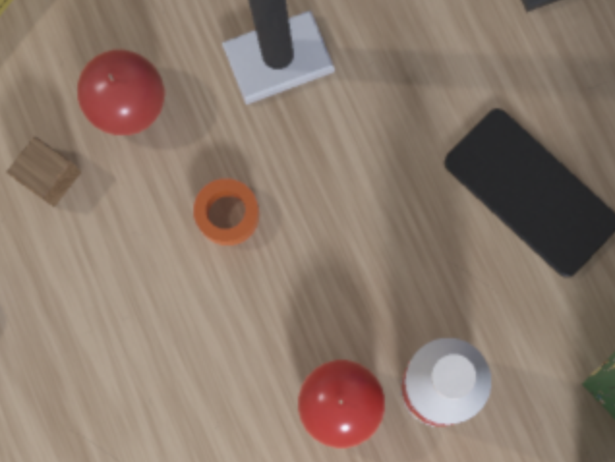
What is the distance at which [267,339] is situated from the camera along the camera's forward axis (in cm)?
91.2

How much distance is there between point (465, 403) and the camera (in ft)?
2.56

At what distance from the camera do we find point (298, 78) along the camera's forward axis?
3.081 ft

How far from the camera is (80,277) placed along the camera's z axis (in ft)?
3.05

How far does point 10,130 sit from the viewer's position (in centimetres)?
95.5

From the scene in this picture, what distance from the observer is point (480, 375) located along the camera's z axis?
0.79m
